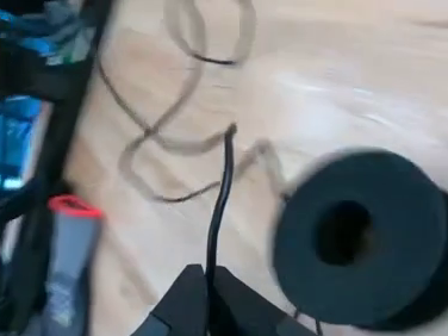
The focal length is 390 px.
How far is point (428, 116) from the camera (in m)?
0.16
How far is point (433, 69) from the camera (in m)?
0.16
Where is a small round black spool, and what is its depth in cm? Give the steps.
Pixel: (373, 257)
Endpoints: (304, 182), (437, 315)
Apparent size = √((437 - 304)² + (315 - 182)²) = 188 px
True size ≈ 7.1 cm
Depth = focal length · true size / apparent size = 390 · 7.1 / 188 = 14.7 cm
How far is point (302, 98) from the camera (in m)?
0.21
